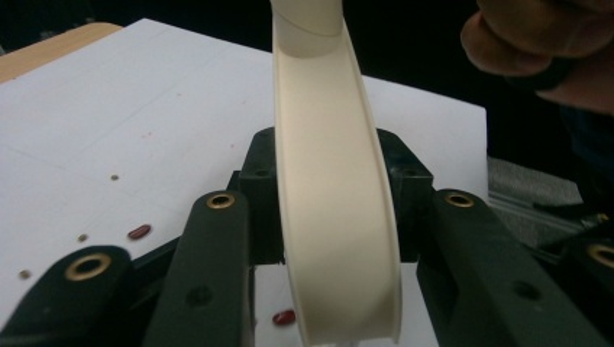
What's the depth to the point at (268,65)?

419 mm.

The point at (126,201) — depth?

240 mm.

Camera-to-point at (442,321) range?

72 mm.

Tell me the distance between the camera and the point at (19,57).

401 mm.

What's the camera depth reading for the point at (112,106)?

322 mm.

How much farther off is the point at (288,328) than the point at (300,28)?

95 mm.

